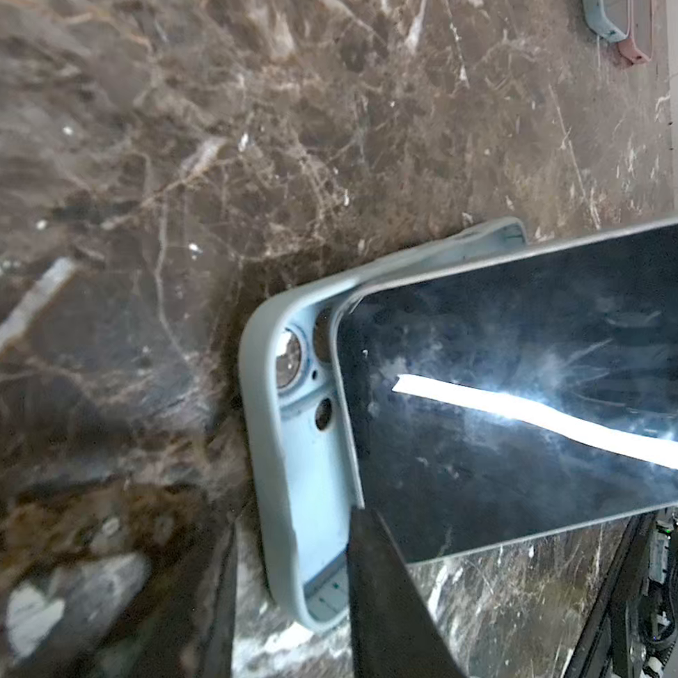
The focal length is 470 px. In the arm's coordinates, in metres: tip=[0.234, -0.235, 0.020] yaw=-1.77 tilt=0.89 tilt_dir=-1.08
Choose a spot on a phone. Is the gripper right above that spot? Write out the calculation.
Phone: at (583, 381)
Spot straight below the gripper: (253, 526)
Gap right in the picture ≈ 0.066 m
Gap up in the picture ≈ 0.028 m
Picture right, in the arm's axes = (cos(yaw), sin(yaw)) = (cos(-1.77), sin(-1.77)) = (-0.198, -0.980)
Picture up, in the arm's axes = (-sin(yaw), cos(yaw)) = (0.980, -0.198)
Move = gap right × picture right + gap up × picture up = 0.066 × (-0.198, -0.980) + 0.028 × (0.980, -0.198) = (0.014, -0.070) m
New position = tip + move = (0.234, -0.235) + (0.014, -0.070) = (0.248, -0.305) m
Length of the move = √(0.014² + (-0.070)²) = 0.071 m
Lined up (within 0.02 m)? 0.071 ≥ 0.02, so no
